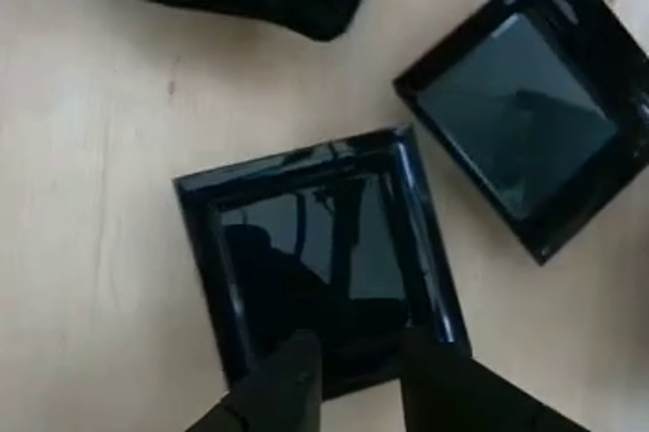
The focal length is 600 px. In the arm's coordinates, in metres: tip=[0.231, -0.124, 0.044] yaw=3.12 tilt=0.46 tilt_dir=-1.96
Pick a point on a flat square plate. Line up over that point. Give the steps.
Flat square plate: at (324, 256)
Going straight down, the gripper lands at: (288, 338)
Error right in the picture ≈ 0.009 m
Error up in the picture ≈ 0.022 m
Picture right, in the arm's axes = (cos(yaw), sin(yaw)) = (cos(3.12), sin(3.12)) = (-1.000, 0.022)
Picture up, in the arm's axes = (-sin(yaw), cos(yaw)) = (-0.022, -1.000)
Move = error right · picture right + error up · picture up = 0.009 · (-1.000, 0.022) + 0.022 · (-0.022, -1.000) = (-0.009, -0.022) m
Goal = tip + move = (0.231, -0.124) + (-0.009, -0.022) = (0.222, -0.146) m
Distance to move = √((-0.009)² + (-0.022)²) = 0.024 m
Already lined up (within 0.02 m)? 0.024 ≥ 0.02, so no
